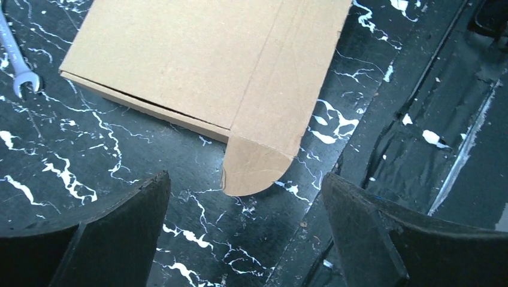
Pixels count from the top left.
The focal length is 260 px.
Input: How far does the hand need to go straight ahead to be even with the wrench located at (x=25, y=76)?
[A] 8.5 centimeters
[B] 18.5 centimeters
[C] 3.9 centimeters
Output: B
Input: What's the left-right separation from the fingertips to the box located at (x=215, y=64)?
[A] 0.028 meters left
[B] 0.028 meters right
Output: A
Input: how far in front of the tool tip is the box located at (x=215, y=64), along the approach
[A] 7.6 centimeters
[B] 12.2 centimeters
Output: B
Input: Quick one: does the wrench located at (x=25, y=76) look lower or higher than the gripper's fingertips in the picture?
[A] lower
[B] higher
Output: B
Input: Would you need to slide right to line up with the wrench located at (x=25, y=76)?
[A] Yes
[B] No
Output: B
